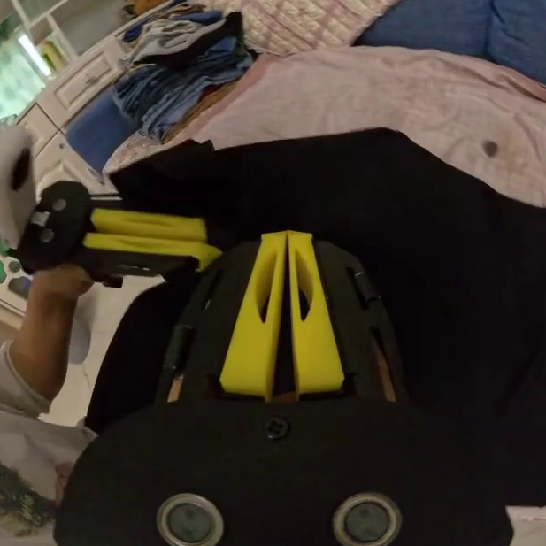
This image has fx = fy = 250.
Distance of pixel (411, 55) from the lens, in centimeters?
37.5 centimeters
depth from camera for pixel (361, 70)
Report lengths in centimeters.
44.4 centimeters
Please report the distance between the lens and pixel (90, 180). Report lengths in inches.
46.5 inches
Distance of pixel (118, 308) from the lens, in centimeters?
134.2 centimeters
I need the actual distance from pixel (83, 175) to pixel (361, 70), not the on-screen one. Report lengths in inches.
58.9 inches
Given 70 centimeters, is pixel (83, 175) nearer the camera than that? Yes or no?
no
